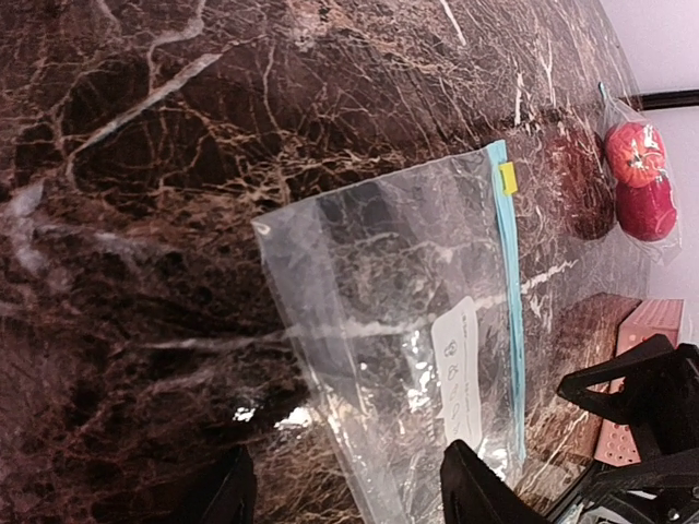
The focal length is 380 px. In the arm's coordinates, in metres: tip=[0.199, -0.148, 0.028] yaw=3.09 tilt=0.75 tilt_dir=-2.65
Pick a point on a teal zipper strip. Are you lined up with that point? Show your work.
Teal zipper strip: pixel (498, 147)
Spot straight below the gripper: (309, 435)
Gap right in the picture ~ 0.105 m
Gap up in the picture ~ 0.104 m
Picture right, in the arm's axes = (cos(yaw), sin(yaw)) = (cos(3.09), sin(3.09)) = (-0.999, 0.052)
Picture up, in the arm's axes = (-sin(yaw), cos(yaw)) = (-0.052, -0.999)
Move = gap right * picture right + gap up * picture up = 0.105 * (-0.999, 0.052) + 0.104 * (-0.052, -0.999) = (-0.110, -0.098) m
Goal = tip + move = (0.199, -0.148) + (-0.110, -0.098) = (0.089, -0.246) m
Distance to move = sqrt((-0.110)**2 + (-0.098)**2) = 0.147 m
Lined up (within 0.02 m)? 0.147 >= 0.02, so no
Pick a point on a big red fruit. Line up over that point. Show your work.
Big red fruit: pixel (647, 213)
Spot straight below the gripper: (309, 435)
Gap right in the picture ~ 0.359 m
Gap up in the picture ~ 0.088 m
Picture right, in the arm's axes = (cos(yaw), sin(yaw)) = (cos(3.09), sin(3.09)) = (-0.999, 0.052)
Picture up, in the arm's axes = (-sin(yaw), cos(yaw)) = (-0.052, -0.999)
Move = gap right * picture right + gap up * picture up = 0.359 * (-0.999, 0.052) + 0.088 * (-0.052, -0.999) = (-0.363, -0.069) m
Goal = tip + move = (0.199, -0.148) + (-0.363, -0.069) = (-0.164, -0.217) m
Distance to move = sqrt((-0.363)**2 + (-0.069)**2) = 0.369 m
Lined up before the move (within 0.02 m)? 0.369 >= 0.02, so no
